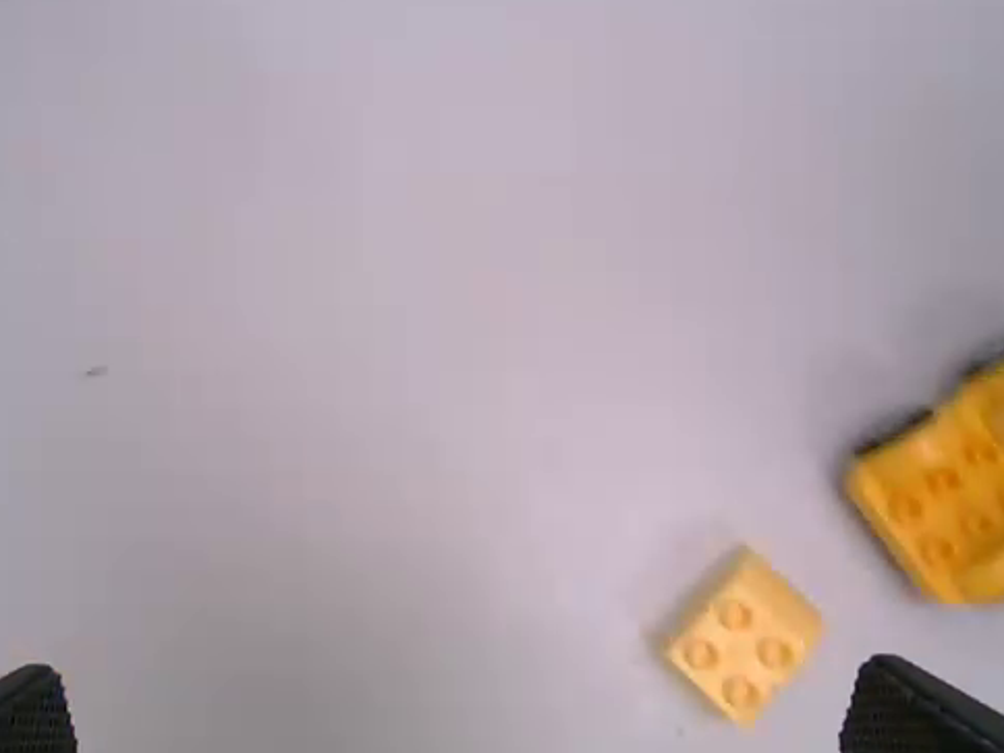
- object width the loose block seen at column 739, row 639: 4cm
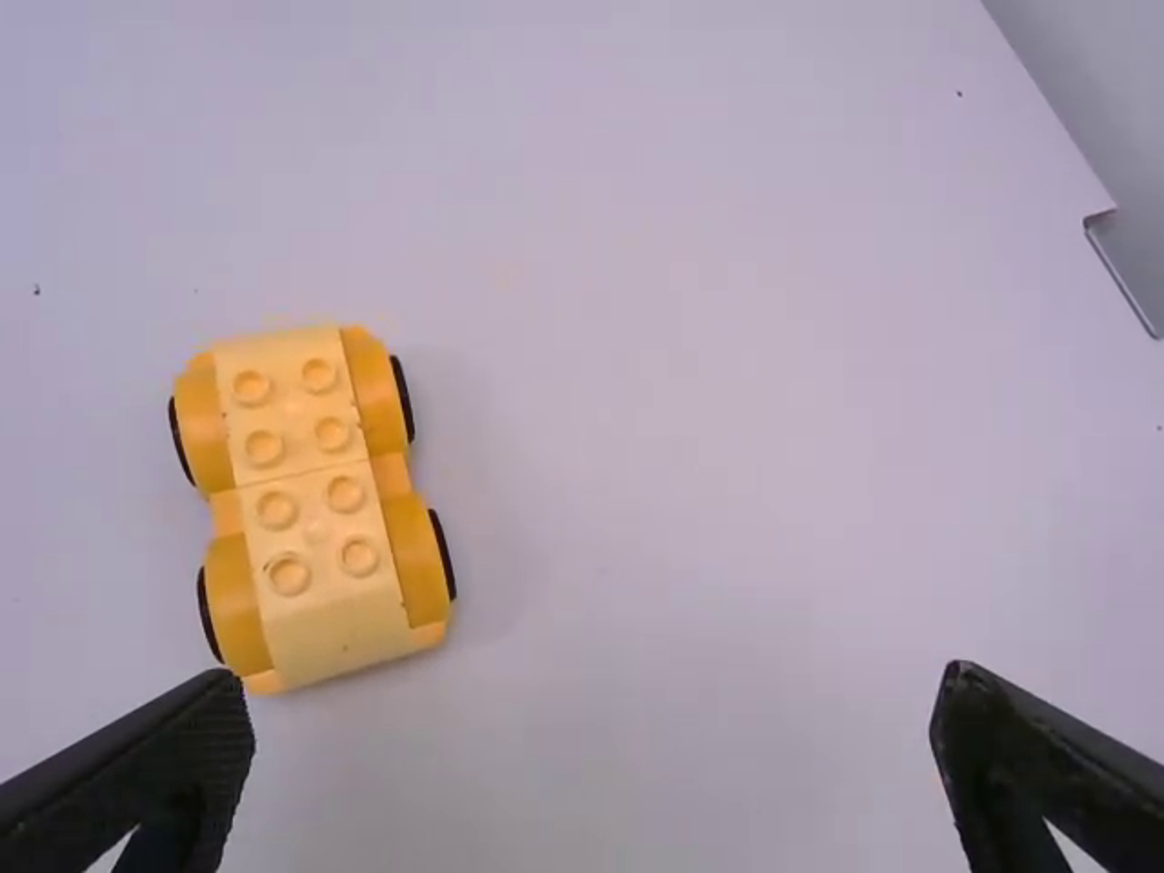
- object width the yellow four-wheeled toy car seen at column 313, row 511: 5cm
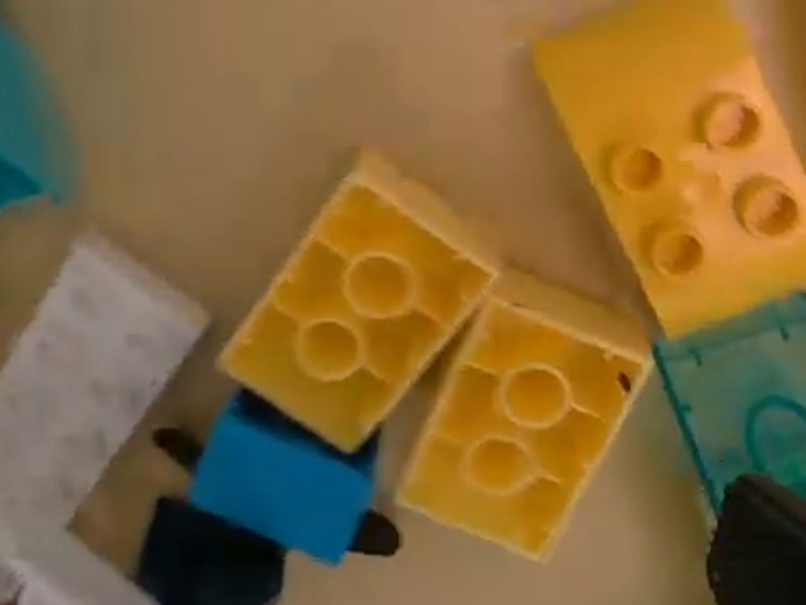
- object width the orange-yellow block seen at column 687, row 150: 3cm
